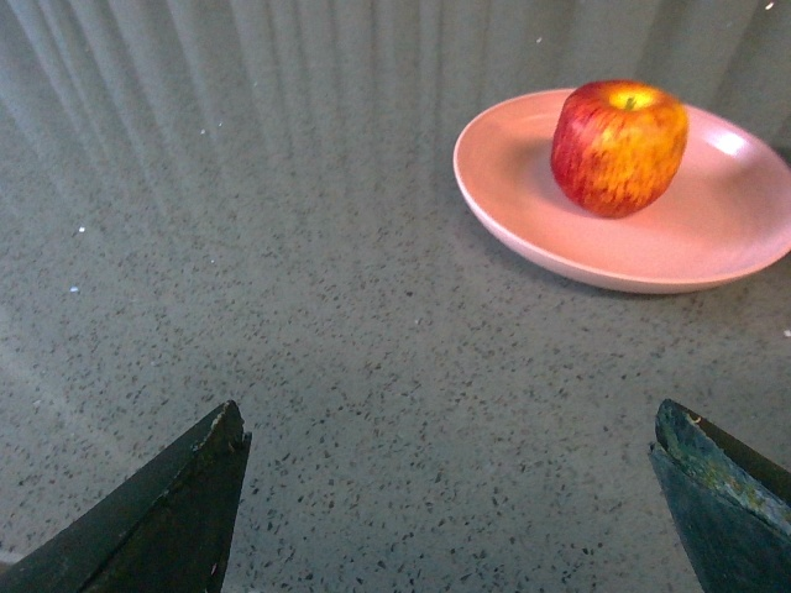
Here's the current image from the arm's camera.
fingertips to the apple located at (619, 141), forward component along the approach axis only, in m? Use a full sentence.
Along the gripper's pointing direction, the apple located at (619, 141) lies ahead of the fingertips by 0.181 meters.

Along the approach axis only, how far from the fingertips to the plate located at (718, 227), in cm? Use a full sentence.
Measured along the approach axis, the fingertips are short of the plate located at (718, 227) by 19.1 centimeters.

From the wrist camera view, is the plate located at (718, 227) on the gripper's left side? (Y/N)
N

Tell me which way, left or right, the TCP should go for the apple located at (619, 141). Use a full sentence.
With respect to the fingers, the apple located at (619, 141) is located on the right.

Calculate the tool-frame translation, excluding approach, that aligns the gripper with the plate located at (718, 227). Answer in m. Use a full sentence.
In the gripper's own frame, pointing the fingers straight at the plate located at (718, 227) calls for a shift of 0.179 meters right and 0.035 meters down.

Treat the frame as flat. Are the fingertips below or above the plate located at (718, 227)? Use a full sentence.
In the frame, the fingertips are below the plate located at (718, 227).

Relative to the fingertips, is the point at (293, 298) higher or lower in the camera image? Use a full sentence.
The point at (293, 298) is higher in the camera image.

